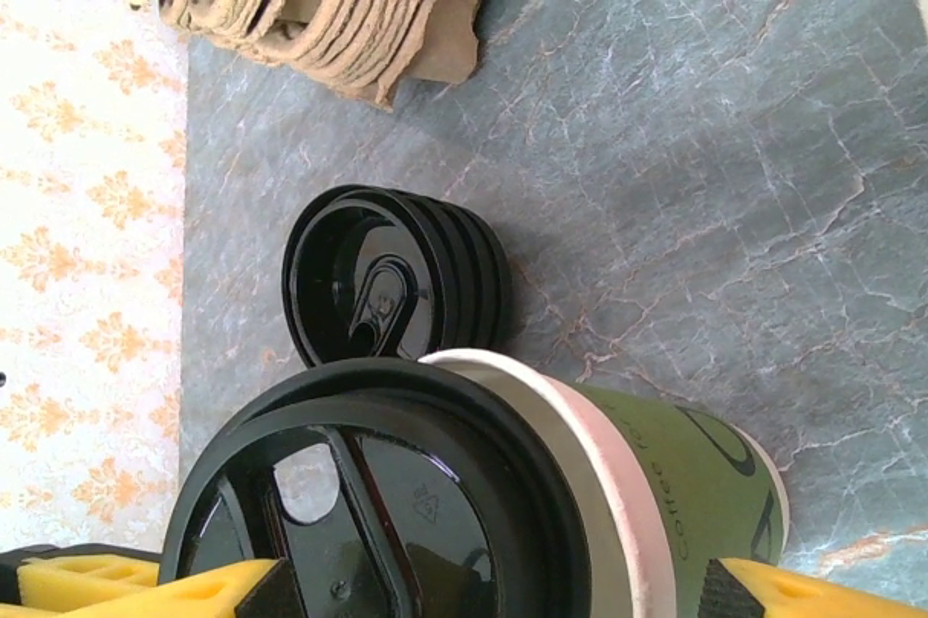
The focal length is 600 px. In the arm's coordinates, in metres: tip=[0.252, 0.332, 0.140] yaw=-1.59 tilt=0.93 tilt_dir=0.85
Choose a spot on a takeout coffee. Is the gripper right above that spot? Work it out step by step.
Takeout coffee: at (659, 505)
Where the gripper would land: (497, 587)
Offset right in the image ≈ 0.013 m
Offset up in the image ≈ 0.011 m
Image right, in the arm's axes = (cos(yaw), sin(yaw)) = (cos(-1.59), sin(-1.59)) = (-0.019, -1.000)
Image up, in the arm's axes = (-sin(yaw), cos(yaw)) = (1.000, -0.019)
Move = offset right · image right + offset up · image up = 0.013 · (-0.019, -1.000) + 0.011 · (1.000, -0.019) = (0.011, -0.013) m
New position = tip + move = (0.252, 0.332) + (0.011, -0.013) = (0.263, 0.319) m
Distance to move = √(0.011² + (-0.013)²) = 0.017 m
Lined up (within 0.02 m)? 0.017 < 0.02, so yes
